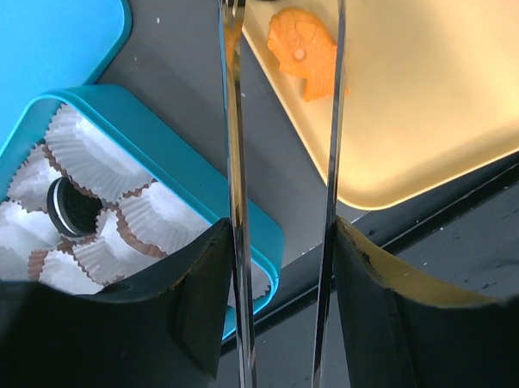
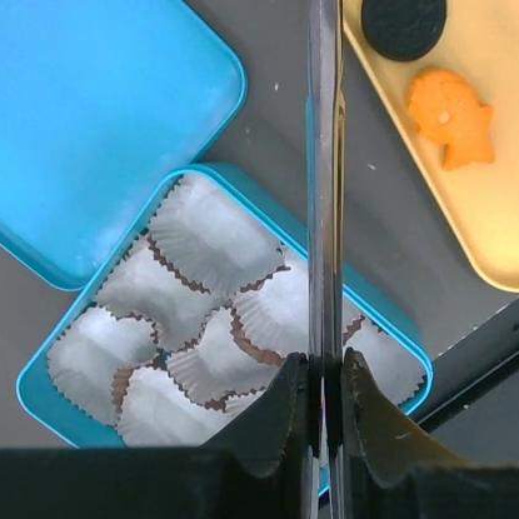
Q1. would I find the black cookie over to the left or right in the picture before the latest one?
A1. left

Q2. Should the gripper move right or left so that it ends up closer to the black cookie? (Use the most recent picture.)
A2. right

